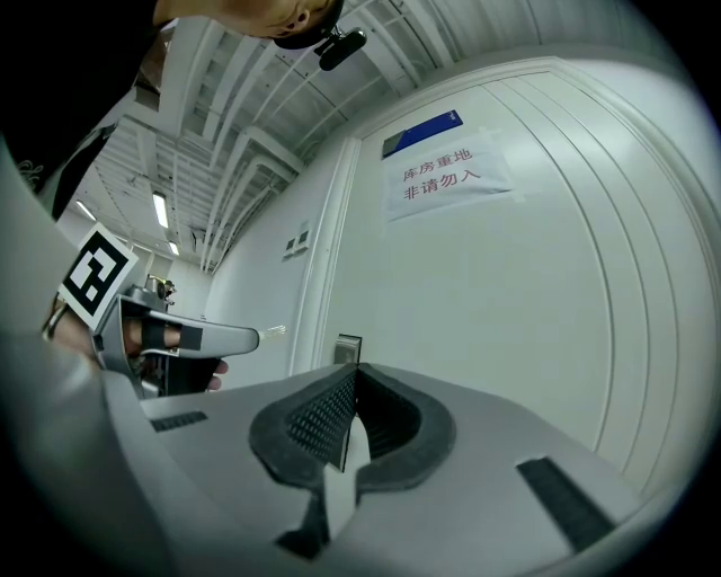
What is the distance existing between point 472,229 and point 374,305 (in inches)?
9.76

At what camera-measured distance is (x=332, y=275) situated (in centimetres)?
48.8

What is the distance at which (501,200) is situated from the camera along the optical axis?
247mm

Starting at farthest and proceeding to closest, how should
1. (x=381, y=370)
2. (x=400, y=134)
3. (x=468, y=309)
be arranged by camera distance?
(x=400, y=134) → (x=468, y=309) → (x=381, y=370)

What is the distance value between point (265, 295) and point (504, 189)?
96.0cm

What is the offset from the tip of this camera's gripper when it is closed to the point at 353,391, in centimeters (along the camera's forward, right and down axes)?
(-1.2, 0.3, 1.6)

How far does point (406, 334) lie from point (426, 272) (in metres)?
0.12

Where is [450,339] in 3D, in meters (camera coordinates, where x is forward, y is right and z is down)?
(0.248, 0.146, 0.096)

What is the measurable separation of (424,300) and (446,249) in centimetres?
10.5

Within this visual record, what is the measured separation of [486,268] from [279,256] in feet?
2.78

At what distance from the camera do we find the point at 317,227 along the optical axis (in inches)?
23.19

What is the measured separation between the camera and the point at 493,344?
0.669 feet

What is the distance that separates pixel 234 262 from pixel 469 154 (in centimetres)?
237.5

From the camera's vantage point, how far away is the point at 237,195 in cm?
136.3

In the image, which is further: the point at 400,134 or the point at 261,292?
the point at 261,292

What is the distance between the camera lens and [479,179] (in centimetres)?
28.4

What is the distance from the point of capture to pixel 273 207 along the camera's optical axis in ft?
4.36

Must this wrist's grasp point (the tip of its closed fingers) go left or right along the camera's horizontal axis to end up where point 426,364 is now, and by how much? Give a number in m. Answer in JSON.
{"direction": "right", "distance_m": 0.119}

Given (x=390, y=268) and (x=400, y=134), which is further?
(x=400, y=134)

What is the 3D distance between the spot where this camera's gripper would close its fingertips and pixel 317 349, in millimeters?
364

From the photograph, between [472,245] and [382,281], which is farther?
[382,281]

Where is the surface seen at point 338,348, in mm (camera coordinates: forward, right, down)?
(378, -49, 159)

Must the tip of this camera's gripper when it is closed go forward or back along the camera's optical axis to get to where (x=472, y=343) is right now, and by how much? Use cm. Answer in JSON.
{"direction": "forward", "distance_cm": 11.8}

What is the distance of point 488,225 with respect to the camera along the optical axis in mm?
256

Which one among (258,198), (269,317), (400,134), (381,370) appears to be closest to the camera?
(381,370)

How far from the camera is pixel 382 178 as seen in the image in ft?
1.60

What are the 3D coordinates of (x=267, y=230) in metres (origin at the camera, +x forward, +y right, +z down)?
(1.183, -0.702, -0.381)
